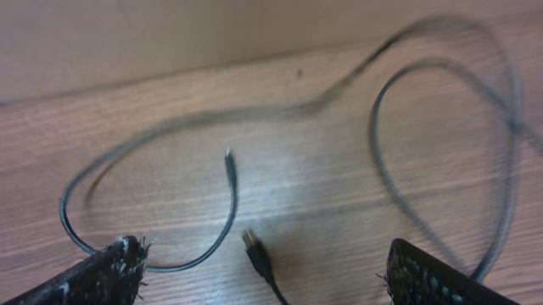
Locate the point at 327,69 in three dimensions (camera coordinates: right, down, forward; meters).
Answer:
(0.062, -0.087, 0.295)

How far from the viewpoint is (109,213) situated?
0.261 meters

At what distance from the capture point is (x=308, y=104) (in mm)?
285

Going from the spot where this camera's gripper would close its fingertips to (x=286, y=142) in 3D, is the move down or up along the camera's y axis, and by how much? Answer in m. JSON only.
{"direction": "up", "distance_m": 0.043}

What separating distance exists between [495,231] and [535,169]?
0.075m

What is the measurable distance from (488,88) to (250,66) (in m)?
0.250

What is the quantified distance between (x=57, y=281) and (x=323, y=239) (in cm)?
21.5

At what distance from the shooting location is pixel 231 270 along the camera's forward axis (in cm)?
24.3

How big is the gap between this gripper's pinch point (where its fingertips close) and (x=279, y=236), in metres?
0.161

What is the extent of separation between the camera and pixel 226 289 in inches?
9.42

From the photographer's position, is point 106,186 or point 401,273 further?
point 106,186

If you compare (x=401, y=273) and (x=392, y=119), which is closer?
(x=401, y=273)

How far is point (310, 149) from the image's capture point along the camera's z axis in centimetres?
27.1

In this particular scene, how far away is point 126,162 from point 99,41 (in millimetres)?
113

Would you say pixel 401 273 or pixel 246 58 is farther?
pixel 246 58

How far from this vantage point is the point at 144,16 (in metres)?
0.226

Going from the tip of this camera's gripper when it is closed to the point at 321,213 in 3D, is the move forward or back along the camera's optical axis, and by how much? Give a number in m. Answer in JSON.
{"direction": "forward", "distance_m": 0.159}

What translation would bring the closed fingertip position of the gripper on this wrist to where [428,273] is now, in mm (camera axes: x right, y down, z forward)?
(43, -2, -22)

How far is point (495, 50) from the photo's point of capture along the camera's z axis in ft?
0.969

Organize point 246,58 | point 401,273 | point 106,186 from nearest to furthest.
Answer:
point 401,273 < point 106,186 < point 246,58

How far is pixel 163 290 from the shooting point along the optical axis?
24.1 centimetres

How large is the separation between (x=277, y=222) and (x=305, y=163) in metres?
0.063

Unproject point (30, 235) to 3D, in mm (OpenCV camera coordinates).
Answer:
(-226, 80, 258)

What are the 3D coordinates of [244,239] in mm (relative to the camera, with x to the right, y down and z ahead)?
(-22, 80, 250)

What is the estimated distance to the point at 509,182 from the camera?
25.6cm

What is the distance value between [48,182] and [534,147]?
477mm

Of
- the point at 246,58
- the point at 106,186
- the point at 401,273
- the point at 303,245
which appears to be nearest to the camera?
the point at 401,273
